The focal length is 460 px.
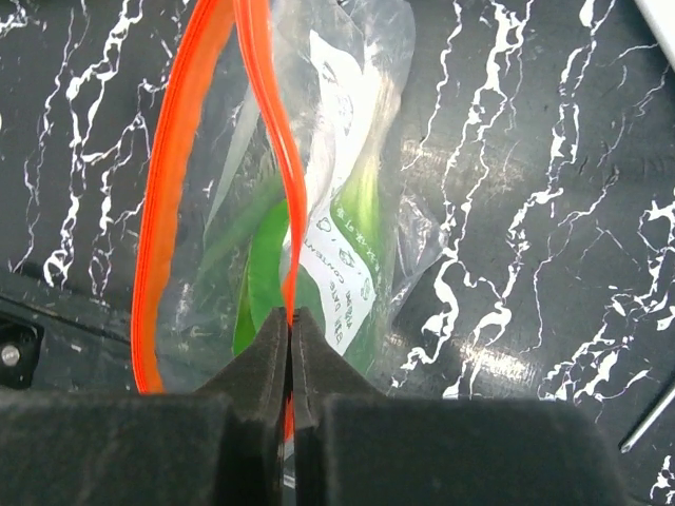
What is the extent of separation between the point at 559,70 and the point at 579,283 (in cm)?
16.2

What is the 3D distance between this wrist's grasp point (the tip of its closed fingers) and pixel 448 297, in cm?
25.3

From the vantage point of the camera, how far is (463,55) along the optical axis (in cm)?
36.4

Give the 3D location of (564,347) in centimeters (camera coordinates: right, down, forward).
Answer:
(17.7, 7.4, 37.3)

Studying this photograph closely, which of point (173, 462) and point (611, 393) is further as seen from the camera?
point (611, 393)

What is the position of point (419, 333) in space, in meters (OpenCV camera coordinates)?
(0.066, 0.066, 0.383)

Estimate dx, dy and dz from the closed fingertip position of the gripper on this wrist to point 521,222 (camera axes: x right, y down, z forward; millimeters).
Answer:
(158, -44, 221)

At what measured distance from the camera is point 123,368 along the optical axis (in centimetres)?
41.4

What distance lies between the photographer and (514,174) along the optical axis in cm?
36.7

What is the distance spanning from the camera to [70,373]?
1.376 feet

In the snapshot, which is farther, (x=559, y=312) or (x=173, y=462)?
(x=559, y=312)

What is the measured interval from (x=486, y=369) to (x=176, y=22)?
39.1 cm

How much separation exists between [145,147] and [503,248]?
0.316 metres

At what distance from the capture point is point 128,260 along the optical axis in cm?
40.4

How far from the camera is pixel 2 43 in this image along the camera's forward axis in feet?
1.314

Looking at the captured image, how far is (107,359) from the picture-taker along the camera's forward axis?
0.415 m

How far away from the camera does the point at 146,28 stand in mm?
387

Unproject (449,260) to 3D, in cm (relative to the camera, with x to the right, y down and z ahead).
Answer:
(8.9, 0.7, 37.6)

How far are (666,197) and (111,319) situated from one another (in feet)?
1.541

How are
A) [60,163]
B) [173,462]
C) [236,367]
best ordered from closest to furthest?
[173,462] → [236,367] → [60,163]

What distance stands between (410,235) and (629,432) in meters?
0.227

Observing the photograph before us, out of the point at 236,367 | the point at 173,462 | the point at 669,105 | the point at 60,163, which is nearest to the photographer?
the point at 173,462

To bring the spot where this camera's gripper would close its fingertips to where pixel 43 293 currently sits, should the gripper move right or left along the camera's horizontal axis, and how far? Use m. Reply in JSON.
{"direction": "left", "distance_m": 0.269}

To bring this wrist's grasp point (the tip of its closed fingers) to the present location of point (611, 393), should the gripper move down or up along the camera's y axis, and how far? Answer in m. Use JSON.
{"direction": "down", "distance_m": 0.089}

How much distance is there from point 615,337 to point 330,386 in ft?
1.172

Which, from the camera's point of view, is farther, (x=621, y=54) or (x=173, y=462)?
(x=621, y=54)

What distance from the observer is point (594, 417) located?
378mm
